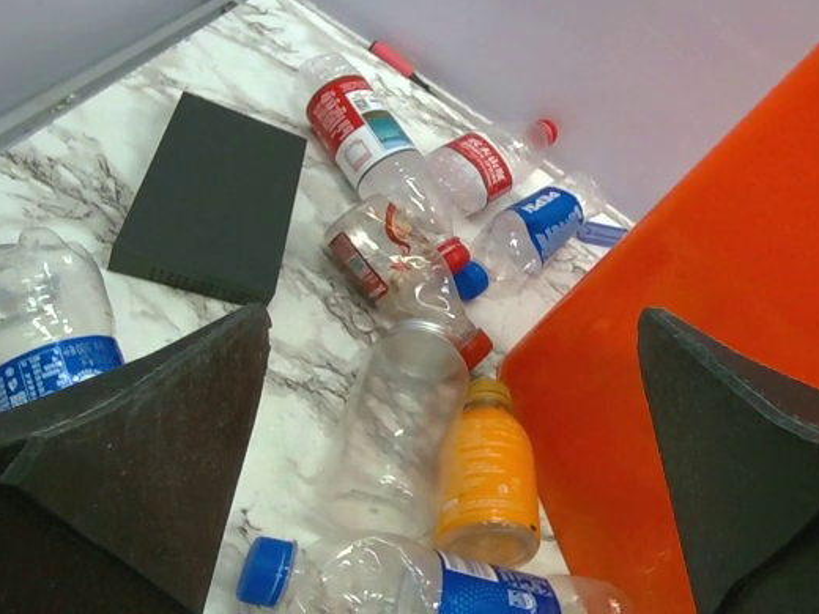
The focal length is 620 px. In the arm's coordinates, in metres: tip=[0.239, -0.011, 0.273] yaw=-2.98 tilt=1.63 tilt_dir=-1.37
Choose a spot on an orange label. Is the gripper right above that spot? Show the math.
Orange label: at (492, 476)
Spot straight below the gripper: (195, 586)
Gap right in the picture ~ 0.141 m
Gap up in the picture ~ 0.068 m
Picture right, in the arm's axes = (cos(yaw), sin(yaw)) = (cos(-2.98), sin(-2.98)) = (-0.987, -0.161)
Picture up, in the arm's axes = (-sin(yaw), cos(yaw)) = (0.161, -0.987)
Move = gap right * picture right + gap up * picture up = 0.141 * (-0.987, -0.161) + 0.068 * (0.161, -0.987) = (-0.128, -0.090) m
New position = tip + move = (0.239, -0.011) + (-0.128, -0.090) = (0.111, -0.101) m
Length of the move = sqrt((-0.128)**2 + (-0.090)**2) = 0.156 m
Lined up (within 0.02 m)? 0.156 >= 0.02, so no
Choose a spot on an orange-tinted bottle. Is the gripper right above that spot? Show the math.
Orange-tinted bottle: at (487, 523)
Spot straight below the gripper: (195, 586)
Gap right in the picture ~ 0.137 m
Gap up in the picture ~ 0.040 m
Picture right, in the arm's axes = (cos(yaw), sin(yaw)) = (cos(-2.98), sin(-2.98)) = (-0.987, -0.161)
Picture up, in the arm's axes = (-sin(yaw), cos(yaw)) = (0.161, -0.987)
Move = gap right * picture right + gap up * picture up = 0.137 * (-0.987, -0.161) + 0.040 * (0.161, -0.987) = (-0.129, -0.062) m
New position = tip + move = (0.239, -0.011) + (-0.129, -0.062) = (0.110, -0.073) m
Length of the move = sqrt((-0.129)**2 + (-0.062)**2) = 0.143 m
Lined up (within 0.02 m)? 0.143 >= 0.02, so no
